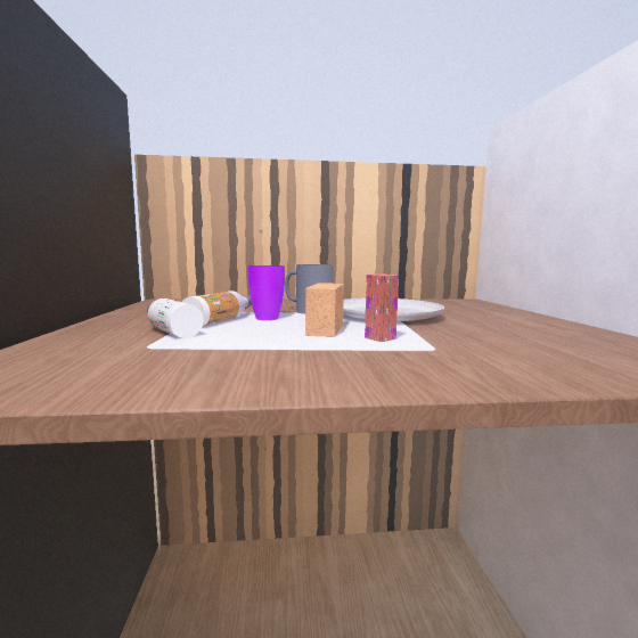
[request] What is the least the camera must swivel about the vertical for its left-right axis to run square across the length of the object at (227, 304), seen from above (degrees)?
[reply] About 23°.
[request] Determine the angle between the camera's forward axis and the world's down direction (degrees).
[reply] About 80°.
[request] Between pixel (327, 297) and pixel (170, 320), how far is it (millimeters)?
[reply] About 260 millimetres.
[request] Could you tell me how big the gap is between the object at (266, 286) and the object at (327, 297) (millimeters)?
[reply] About 87 millimetres.
